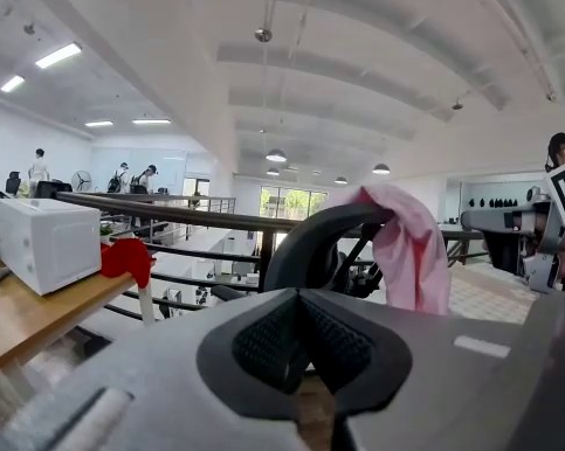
The distance of the surface at [395, 90] from the surface at [160, 98] is about 4.5 m.
Looking through the camera, the surface at [151, 154] is about 5.0 m away.
The depth of the surface at [160, 98] is 1.6 m.
